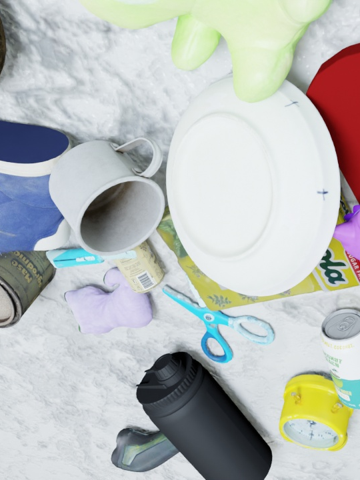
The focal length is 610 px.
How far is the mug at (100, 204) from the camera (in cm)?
54.3
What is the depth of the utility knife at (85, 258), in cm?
62.2
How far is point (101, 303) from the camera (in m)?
0.67
